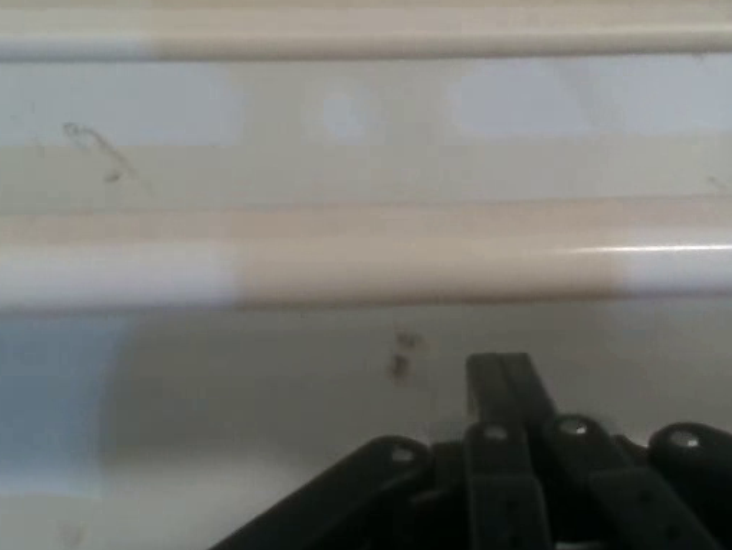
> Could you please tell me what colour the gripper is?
Black
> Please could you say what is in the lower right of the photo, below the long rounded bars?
The gripper is below the long rounded bars.
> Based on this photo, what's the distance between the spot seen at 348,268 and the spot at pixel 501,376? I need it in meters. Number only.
0.037
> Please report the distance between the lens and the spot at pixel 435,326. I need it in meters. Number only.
0.278
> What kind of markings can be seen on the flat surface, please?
Dark smudges and scuff marks
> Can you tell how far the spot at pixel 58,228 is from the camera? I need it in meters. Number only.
0.150
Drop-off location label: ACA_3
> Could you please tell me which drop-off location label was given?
ACA_3
